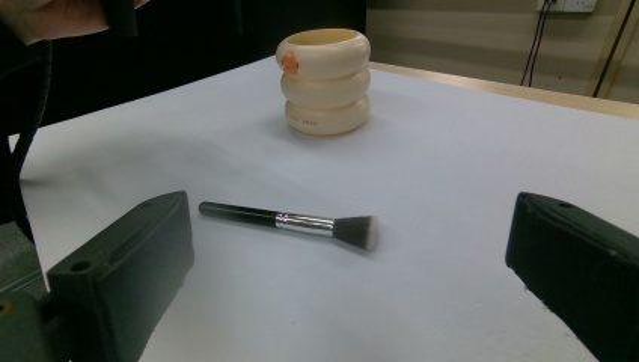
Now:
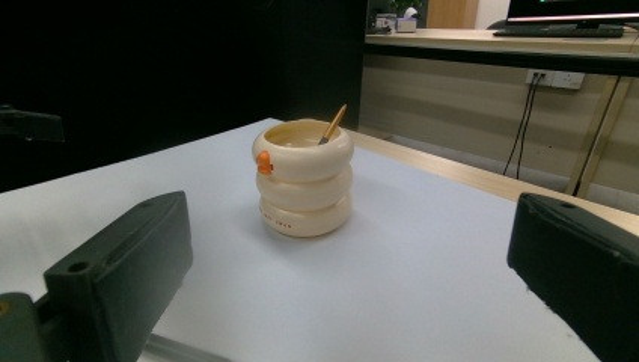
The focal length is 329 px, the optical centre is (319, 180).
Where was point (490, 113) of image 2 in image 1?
[498, 47]
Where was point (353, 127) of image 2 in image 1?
hidden
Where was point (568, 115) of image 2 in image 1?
[580, 42]
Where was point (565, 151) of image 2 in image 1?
[575, 81]
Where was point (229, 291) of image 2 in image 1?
[268, 175]
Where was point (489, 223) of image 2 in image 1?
[496, 116]
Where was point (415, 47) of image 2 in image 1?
out of view
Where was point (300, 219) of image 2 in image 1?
[324, 117]
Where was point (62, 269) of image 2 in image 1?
on the gripper
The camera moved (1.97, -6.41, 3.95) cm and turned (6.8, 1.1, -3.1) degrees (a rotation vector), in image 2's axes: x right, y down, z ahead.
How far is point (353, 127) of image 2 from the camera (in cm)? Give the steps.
Match in image 1: hidden, so can't triangulate
Depth by eye ≈ 155.4 cm
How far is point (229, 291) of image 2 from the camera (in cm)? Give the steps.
Match in image 1: (268, 175)
Lens distortion: small
Without the rotation = (268, 175) rotated by (-6.8, -1.1, 3.1) degrees = (261, 211)
Shift in y = 211 - 291 = -80 px
Pixels from centre = 211 - 180 = 31 px
Depth = (focal length × move down - pixels from centre × move ahead) / shift = (329 × (-6.41) - 31 × 3.95) / (-80) = (-2108.89 - 122.45) / (-80) = -2231.34 / (-80) = 27.9 cm
